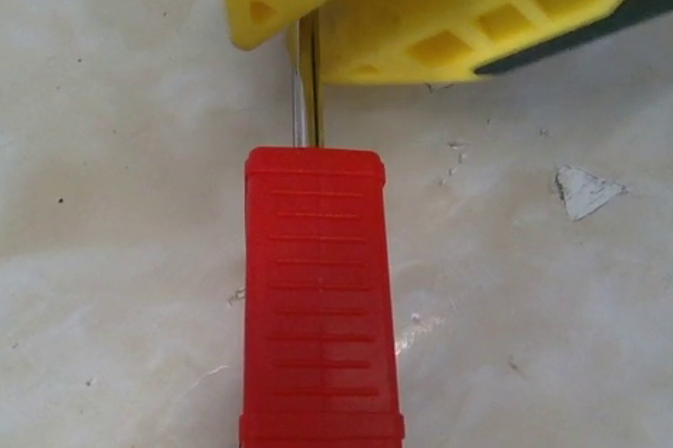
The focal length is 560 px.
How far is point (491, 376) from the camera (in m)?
0.114
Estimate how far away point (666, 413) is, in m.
0.114
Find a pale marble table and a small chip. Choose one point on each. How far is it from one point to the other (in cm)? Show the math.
Pale marble table: at (34, 231), depth: about 11.5 cm
Small chip: at (586, 191), depth: about 12.7 cm
Gap across the image: about 12.0 cm
Depth gap = 12.7 - 11.5 = 1.2 cm
Distance = sqrt(gap across the image^2 + depth gap^2) = sqrt(12.0^2 + 1.2^2) = 12.1 cm
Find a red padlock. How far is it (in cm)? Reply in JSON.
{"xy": [319, 316], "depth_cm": 7.7}
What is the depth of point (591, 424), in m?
0.112
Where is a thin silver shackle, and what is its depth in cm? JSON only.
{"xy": [306, 101], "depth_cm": 10.7}
